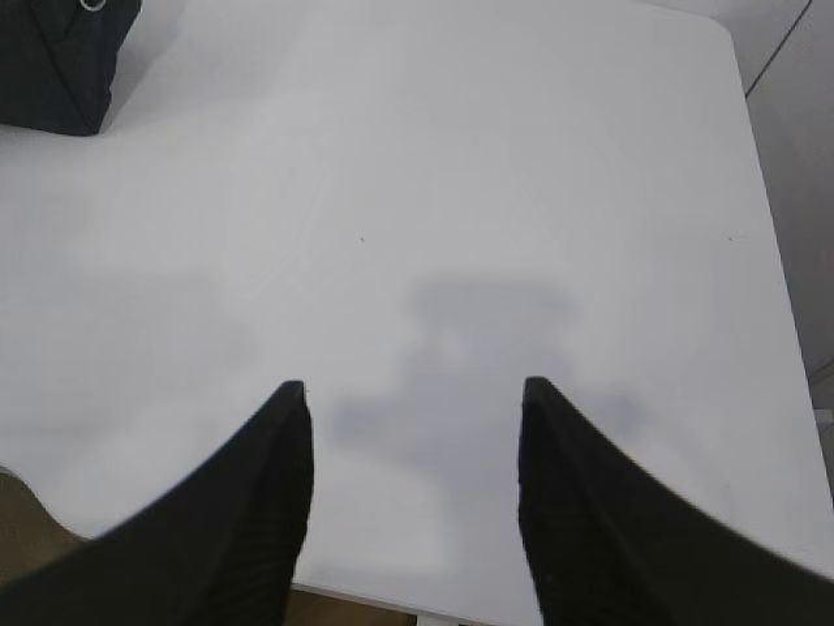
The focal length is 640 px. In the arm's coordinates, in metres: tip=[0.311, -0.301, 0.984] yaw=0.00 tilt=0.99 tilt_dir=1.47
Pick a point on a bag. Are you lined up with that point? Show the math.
Bag: pixel (59, 44)
Going straight down, the gripper lands at: (332, 586)
Gap right in the picture ≈ -0.183 m
Gap up in the picture ≈ 0.291 m
Picture right, in the arm's axes = (cos(yaw), sin(yaw)) = (cos(0.00), sin(0.00)) = (1.000, 0.000)
Picture up, in the arm's axes = (-sin(yaw), cos(yaw)) = (0.000, 1.000)
Move = gap right × picture right + gap up × picture up = -0.183 × (1.000, 0.000) + 0.291 × (0.000, 1.000) = (-0.183, 0.291) m
Goal = tip + move = (0.311, -0.301) + (-0.183, 0.291) = (0.128, -0.010) m
Length of the move = √((-0.183)² + 0.291²) = 0.344 m
Lined up (within 0.02 m)? 0.344 ≥ 0.02, so no
